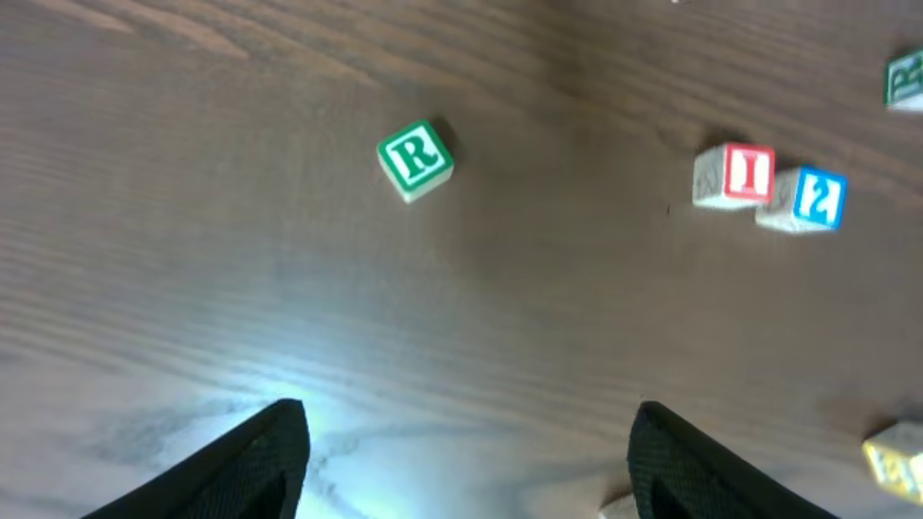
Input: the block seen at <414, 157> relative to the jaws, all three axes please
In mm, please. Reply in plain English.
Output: 25 mm left, 15 mm up and 163 mm forward in the hand's frame.
